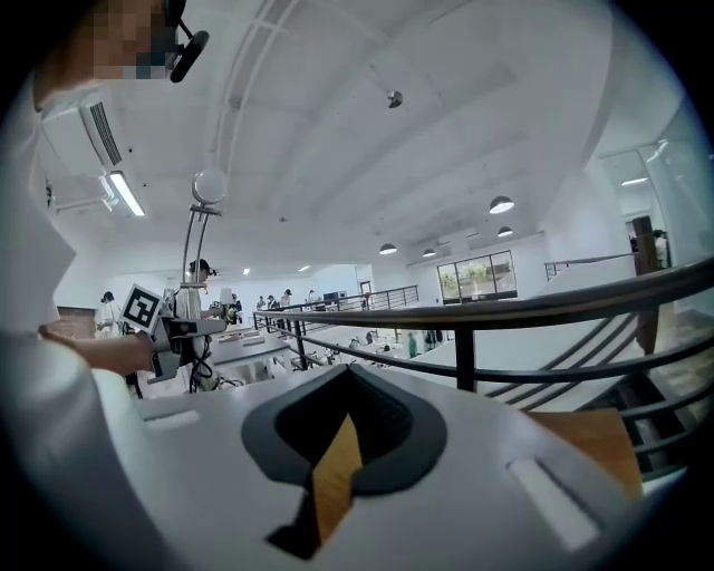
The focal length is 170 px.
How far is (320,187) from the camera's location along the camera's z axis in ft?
11.471

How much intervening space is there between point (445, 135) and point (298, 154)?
103.93 inches

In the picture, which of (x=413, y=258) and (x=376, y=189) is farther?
(x=413, y=258)

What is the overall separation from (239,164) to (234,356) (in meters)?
3.059

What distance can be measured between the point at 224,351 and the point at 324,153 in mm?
3261

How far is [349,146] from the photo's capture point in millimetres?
2481

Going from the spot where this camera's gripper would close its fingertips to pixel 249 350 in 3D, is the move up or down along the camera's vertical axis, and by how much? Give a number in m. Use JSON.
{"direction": "down", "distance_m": 0.534}

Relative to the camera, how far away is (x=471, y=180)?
3.327 metres

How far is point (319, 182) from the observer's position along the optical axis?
10.838 feet

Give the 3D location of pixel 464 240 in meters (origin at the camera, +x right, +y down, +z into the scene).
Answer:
(3.996, -1.569, 5.462)

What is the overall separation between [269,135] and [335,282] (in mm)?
4776

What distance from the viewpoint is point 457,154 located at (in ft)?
8.633

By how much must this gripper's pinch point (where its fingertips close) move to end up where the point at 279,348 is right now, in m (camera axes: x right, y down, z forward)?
(-0.631, 0.496, 1.179)

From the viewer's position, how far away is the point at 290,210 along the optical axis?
4141 mm

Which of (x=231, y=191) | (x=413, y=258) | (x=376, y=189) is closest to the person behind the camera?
(x=231, y=191)

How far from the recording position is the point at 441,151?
260.1 cm

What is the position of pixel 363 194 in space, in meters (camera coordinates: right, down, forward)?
(0.185, -2.243, 3.976)

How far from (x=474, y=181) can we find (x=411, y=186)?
1685mm

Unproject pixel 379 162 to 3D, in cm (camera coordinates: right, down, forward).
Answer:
(48.3, -242.8, 294.2)

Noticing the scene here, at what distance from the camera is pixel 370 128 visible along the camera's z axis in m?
2.142

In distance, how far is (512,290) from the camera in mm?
5020

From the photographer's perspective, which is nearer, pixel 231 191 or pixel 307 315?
pixel 307 315

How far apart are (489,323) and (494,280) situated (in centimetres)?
711.6

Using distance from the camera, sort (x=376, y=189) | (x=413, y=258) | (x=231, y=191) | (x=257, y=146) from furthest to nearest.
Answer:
(x=413, y=258)
(x=376, y=189)
(x=231, y=191)
(x=257, y=146)

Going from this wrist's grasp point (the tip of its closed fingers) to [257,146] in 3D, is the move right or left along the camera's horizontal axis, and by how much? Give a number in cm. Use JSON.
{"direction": "left", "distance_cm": 155.4}

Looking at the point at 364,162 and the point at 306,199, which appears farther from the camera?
the point at 306,199

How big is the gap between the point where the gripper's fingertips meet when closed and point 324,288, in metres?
5.954
